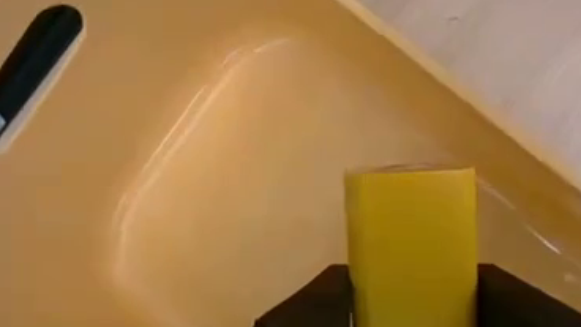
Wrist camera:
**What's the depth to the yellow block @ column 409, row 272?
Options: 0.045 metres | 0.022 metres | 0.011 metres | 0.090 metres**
0.090 metres

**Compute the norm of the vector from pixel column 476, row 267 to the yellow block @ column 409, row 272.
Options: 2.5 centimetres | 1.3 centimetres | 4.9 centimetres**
1.3 centimetres

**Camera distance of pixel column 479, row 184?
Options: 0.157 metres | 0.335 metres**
0.157 metres

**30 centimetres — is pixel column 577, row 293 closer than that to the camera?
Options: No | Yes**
Yes

